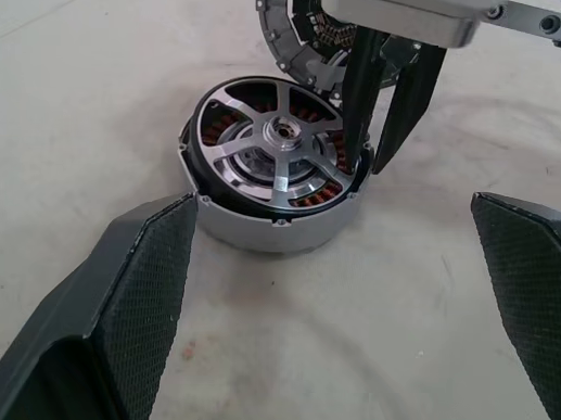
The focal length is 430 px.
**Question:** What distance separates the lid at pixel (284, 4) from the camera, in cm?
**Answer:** I'd say 19.5 cm.

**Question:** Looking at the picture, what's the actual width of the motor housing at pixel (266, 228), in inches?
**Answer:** 3.4 in, roughly.

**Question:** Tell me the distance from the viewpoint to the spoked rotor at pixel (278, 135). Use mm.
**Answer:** 198 mm, roughly.

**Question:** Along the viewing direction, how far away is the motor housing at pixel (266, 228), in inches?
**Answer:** I'd say 7.0 in.

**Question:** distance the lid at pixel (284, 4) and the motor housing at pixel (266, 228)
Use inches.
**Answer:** I'd say 4.0 in.

